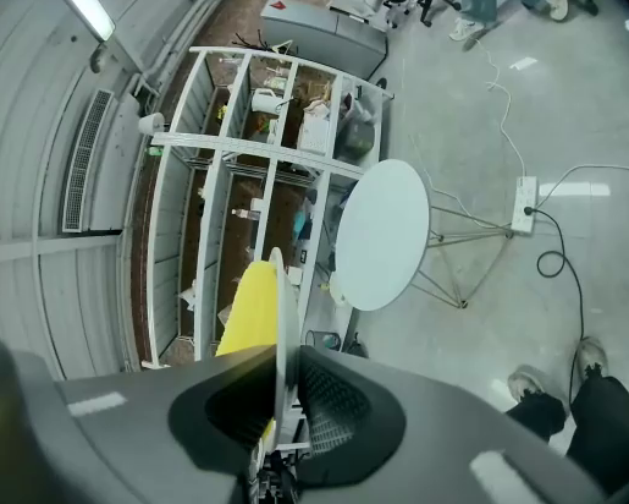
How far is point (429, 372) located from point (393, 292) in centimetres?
86.5

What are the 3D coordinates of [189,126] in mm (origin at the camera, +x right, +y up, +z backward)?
(-1101, 1164, -1273)

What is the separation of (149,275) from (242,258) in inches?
36.85

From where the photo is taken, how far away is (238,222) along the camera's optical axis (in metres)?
1.82

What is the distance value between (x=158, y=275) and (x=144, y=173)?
4.060ft

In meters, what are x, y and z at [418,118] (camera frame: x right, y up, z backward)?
(0.836, 1.042, -1.193)

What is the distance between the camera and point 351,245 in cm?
69.5

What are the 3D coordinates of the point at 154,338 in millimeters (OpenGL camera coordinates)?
(-1329, -730, -1125)

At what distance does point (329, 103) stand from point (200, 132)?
1.33 meters

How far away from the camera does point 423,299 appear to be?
41.10 inches

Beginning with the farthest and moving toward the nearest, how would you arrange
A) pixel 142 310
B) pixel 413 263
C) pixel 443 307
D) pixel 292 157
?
pixel 142 310
pixel 292 157
pixel 443 307
pixel 413 263

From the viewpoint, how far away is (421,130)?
1.17 m

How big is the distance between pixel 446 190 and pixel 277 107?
1.35 metres

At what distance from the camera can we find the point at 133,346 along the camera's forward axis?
154.2 cm

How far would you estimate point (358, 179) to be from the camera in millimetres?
1436

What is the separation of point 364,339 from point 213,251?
155.5 cm

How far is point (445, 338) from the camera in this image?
2.768 ft

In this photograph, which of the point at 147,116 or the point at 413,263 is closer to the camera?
the point at 413,263

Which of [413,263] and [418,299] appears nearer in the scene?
[413,263]

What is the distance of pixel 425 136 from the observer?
1.14 metres

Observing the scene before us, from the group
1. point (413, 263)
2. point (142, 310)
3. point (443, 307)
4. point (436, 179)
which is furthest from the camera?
point (142, 310)

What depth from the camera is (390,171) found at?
0.51 metres

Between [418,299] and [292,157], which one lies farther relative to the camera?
[292,157]
